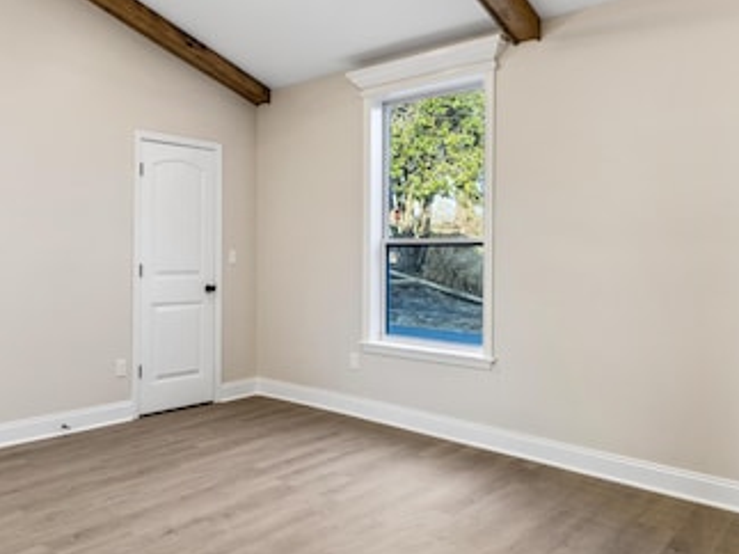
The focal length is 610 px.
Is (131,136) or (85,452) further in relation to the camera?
(131,136)

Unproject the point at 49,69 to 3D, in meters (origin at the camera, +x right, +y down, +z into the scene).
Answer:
(-2.16, -1.41, 3.77)

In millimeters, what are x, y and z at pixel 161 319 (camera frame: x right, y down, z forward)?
(-1648, 331, 4583)

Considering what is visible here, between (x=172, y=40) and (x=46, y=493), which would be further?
(x=172, y=40)

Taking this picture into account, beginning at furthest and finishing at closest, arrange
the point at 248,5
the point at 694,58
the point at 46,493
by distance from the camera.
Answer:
the point at 248,5
the point at 694,58
the point at 46,493

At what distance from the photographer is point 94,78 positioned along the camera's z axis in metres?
4.05

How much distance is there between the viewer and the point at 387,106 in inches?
187

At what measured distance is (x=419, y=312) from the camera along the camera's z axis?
4.66m

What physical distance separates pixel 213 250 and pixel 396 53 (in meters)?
2.10

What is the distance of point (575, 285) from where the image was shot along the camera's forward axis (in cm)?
384

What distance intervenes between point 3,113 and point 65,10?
2.91 feet

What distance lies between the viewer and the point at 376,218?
15.5ft

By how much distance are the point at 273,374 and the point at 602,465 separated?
8.69ft

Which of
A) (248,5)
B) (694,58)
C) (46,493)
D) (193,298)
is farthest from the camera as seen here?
(193,298)

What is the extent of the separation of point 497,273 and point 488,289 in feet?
0.39

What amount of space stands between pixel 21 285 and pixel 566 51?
3669mm

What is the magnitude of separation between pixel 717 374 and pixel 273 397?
125 inches

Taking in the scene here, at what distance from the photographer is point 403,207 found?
4700 millimetres

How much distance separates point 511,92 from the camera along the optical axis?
4032 millimetres

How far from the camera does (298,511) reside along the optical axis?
9.72ft

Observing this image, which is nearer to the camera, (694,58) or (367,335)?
(694,58)

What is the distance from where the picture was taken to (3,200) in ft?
11.7

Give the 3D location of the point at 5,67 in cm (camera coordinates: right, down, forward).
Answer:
(-234, -135, 354)
